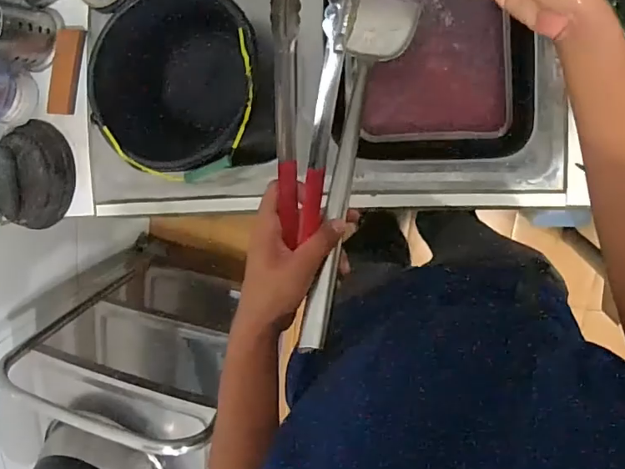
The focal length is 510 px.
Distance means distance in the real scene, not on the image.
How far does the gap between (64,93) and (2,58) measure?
0.134 meters

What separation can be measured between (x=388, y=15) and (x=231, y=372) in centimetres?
52.5

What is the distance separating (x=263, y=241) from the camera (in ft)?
1.568

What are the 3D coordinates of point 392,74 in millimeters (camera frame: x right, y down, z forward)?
(122, -257, 788)

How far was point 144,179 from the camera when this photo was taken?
0.830m

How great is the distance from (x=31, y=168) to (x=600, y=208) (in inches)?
33.16

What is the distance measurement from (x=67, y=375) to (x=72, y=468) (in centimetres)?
22.2

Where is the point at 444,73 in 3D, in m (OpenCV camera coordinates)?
(0.203, -0.259, 0.768)

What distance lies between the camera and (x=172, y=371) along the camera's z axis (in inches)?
48.64

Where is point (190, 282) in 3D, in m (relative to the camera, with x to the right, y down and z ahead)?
(-0.374, 0.142, 1.530)

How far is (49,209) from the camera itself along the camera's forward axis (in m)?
0.816

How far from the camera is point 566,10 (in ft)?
1.169

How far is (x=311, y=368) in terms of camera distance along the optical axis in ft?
1.432

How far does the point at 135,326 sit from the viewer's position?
3.984ft

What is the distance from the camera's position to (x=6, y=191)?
800mm

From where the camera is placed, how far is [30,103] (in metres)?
0.777
